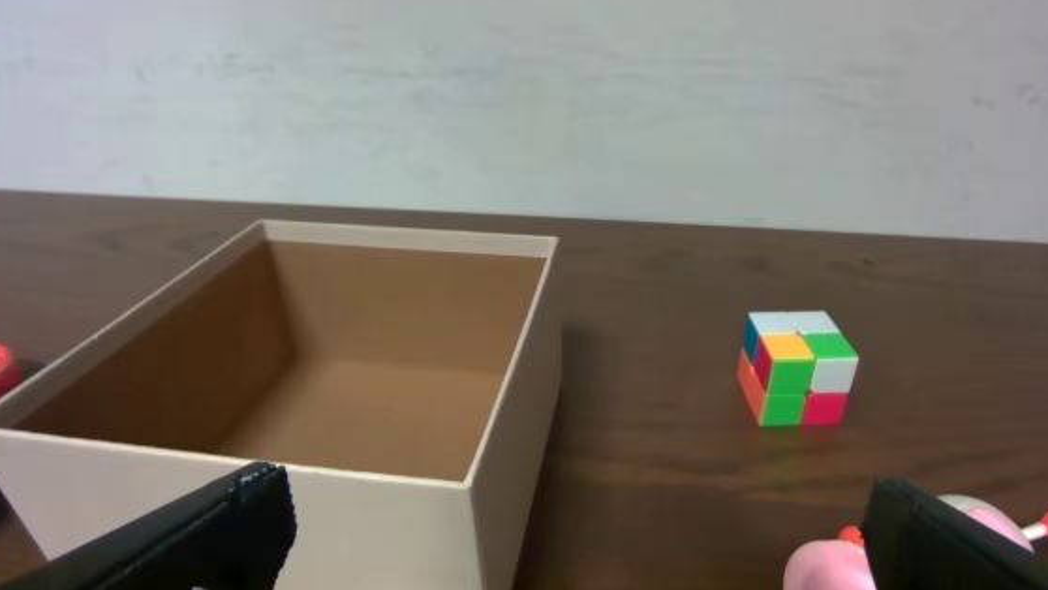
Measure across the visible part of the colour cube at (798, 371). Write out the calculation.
Real span: about 6.5 cm
Endpoints: (798, 312), (798, 423)
Span in the image = 423 - 312 = 111 px
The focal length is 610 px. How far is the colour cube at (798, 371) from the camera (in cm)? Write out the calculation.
Depth = focal length * real span / span in the image = 610 * 6.5 / 111 = 35.7 cm
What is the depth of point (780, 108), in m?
0.533
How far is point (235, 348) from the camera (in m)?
0.344
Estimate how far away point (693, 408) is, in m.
0.369
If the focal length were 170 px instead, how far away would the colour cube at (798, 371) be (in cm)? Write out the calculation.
Depth = focal length * real span / span in the image = 170 * 6.5 / 111 = 10.0 cm
